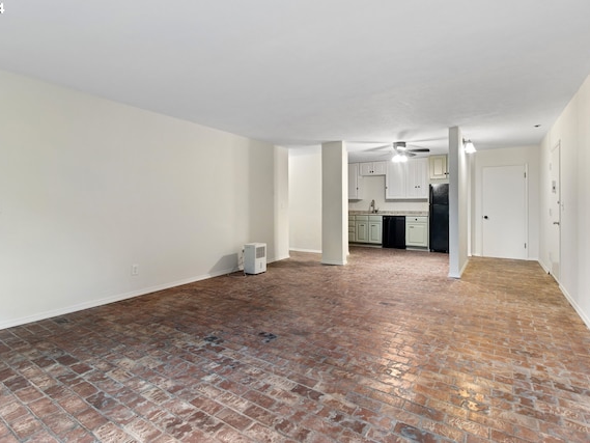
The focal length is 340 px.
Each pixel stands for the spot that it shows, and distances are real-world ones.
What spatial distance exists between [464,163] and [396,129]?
5.83 ft

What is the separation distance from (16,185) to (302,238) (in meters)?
6.17

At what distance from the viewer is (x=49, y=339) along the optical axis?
2909mm

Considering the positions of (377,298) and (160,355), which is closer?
(160,355)

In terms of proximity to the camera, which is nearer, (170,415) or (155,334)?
(170,415)

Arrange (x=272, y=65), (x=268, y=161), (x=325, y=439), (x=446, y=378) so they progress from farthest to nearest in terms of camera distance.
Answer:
(x=268, y=161)
(x=272, y=65)
(x=446, y=378)
(x=325, y=439)

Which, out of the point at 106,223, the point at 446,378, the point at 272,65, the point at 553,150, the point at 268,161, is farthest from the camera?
the point at 268,161

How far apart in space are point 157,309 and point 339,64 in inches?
125

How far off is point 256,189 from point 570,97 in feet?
15.5

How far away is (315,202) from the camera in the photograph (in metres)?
8.39

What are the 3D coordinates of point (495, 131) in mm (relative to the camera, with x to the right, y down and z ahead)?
(3279, -1481, 5612)

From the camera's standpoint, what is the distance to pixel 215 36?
2.50 m

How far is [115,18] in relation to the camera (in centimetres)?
224

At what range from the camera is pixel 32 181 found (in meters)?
3.35

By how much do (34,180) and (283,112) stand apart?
2907 millimetres

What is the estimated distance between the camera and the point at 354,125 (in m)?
5.18

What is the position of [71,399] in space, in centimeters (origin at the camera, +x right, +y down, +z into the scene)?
(-134, 107, 200)

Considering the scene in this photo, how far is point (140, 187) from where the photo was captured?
437 centimetres

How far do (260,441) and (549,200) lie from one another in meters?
6.11

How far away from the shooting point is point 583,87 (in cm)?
348

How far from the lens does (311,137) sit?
242 inches

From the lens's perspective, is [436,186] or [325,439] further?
[436,186]

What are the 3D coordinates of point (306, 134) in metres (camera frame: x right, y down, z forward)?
(0.19, -1.51, 5.87)
